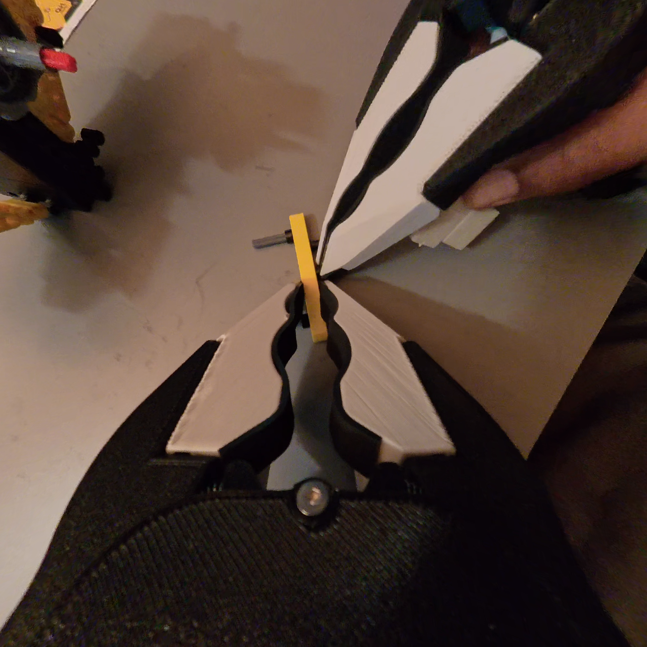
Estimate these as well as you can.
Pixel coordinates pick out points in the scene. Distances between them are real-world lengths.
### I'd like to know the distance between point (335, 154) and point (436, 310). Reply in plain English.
Estimated: 10.9 cm.

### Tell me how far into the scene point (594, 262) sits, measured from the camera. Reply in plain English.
I'd say 15.1 cm.

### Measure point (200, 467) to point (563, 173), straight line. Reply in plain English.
Estimated: 14.0 cm.

